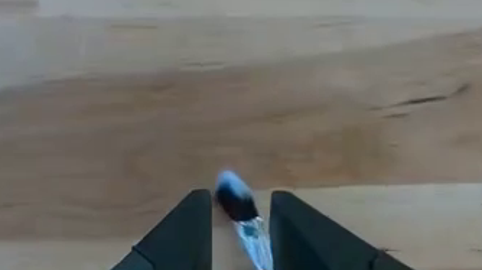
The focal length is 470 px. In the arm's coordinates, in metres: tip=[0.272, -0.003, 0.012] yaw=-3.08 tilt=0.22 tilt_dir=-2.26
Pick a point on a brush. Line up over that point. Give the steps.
Brush: at (234, 195)
Where the gripper would land: (237, 201)
Error right in the picture: about -0.001 m
Error up in the picture: about 0.001 m
Picture right, in the arm's axes = (cos(yaw), sin(yaw)) = (cos(-3.08), sin(-3.08)) = (-0.998, -0.062)
Picture up, in the arm's axes = (-sin(yaw), cos(yaw)) = (0.062, -0.998)
Move = error right * picture right + error up * picture up = -0.001 * (-0.998, -0.062) + 0.001 * (0.062, -0.998) = (0.001, -0.001) m
Target = tip + move = (0.272, -0.003) + (0.001, -0.001) = (0.273, -0.004) m
Distance to move = sqrt(0.001^2 + (-0.001)^2) = 0.001 m
Lined up before moving (within 0.02 m)? 0.001 < 0.02, so yes
